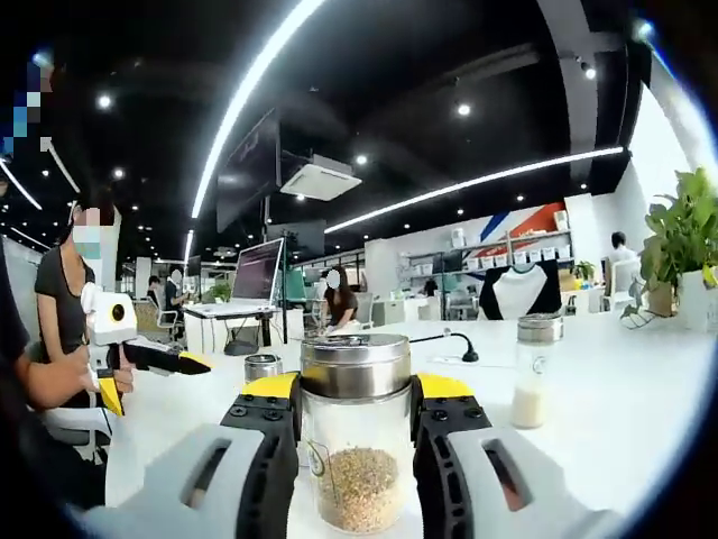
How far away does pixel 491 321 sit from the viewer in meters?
0.871

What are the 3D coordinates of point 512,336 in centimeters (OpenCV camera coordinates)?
(46.0, 19.9, 57.2)

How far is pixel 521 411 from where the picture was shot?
16.9 centimetres

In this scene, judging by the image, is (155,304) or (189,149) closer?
(189,149)

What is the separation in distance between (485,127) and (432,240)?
10.665 ft

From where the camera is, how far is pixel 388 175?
152.21 inches

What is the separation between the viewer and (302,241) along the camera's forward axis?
2069 millimetres

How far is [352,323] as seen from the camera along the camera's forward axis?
227.3cm

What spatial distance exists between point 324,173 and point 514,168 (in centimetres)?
283.8

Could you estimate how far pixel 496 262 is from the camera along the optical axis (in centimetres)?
426.2

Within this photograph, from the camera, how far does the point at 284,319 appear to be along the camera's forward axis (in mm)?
1903

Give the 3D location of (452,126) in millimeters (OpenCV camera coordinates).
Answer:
(1265, -1872, 2526)

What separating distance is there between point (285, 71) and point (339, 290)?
7.823ft

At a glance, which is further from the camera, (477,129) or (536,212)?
(536,212)

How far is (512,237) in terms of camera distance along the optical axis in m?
4.089

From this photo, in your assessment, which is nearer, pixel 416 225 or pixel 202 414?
pixel 202 414

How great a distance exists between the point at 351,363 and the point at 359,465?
52 millimetres
